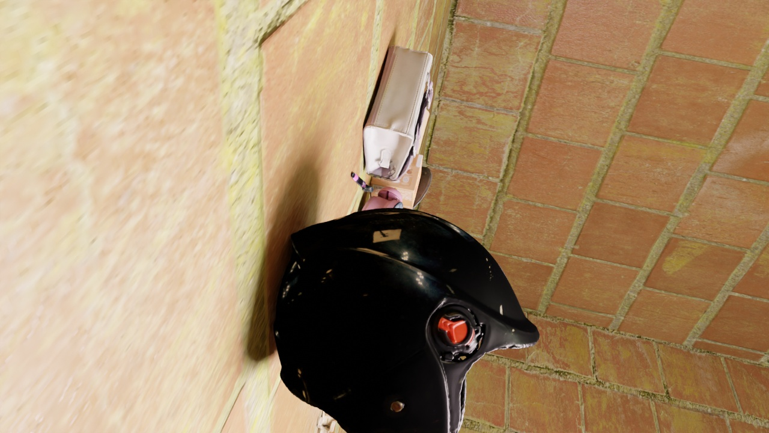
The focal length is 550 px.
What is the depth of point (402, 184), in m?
1.133
